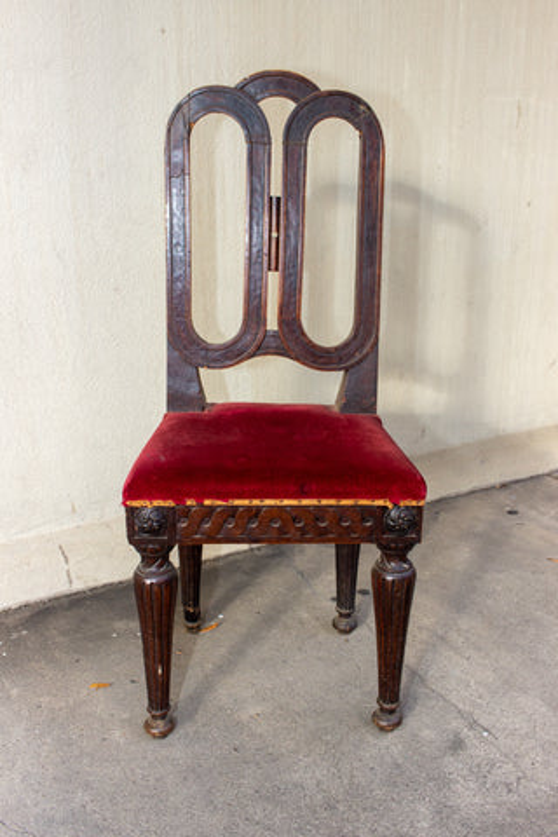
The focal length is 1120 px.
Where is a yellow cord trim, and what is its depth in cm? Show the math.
Pixel: (274, 501)
Edges: (124, 504), (421, 504)
Size in the image = 421 - 124 = 297 px
Actual size ~ 47.4 cm
Depth = focal length * actual size / size in the image = 1120 * 47.4 / 297 = 178.7 cm
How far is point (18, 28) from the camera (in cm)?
217.6
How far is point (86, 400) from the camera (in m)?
2.447
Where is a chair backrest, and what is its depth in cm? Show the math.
Pixel: (274, 239)
Edges: (274, 72), (274, 351)
Size in the image = 351 - 72 = 279 px
Actual size ~ 51.5 cm
Depth = focal length * actual size / size in the image = 1120 * 51.5 / 279 = 206.7 cm
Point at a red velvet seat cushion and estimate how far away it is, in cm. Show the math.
Pixel: (271, 457)
Edges: (138, 457), (417, 471)
Size in the image = sqrt((417 - 138)**2 + (471 - 457)**2) = 279 px
Actual size ~ 45.2 cm
Depth = focal length * actual size / size in the image = 1120 * 45.2 / 279 = 181.4 cm
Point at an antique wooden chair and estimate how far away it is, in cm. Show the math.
Pixel: (265, 438)
Edges: (161, 736), (276, 72)
Size in the image = sqrt((276 - 161)**2 + (736 - 72)**2) = 674 px
Actual size ~ 112.1 cm
Depth = focal length * actual size / size in the image = 1120 * 112.1 / 674 = 186.3 cm
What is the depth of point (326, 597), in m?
2.404
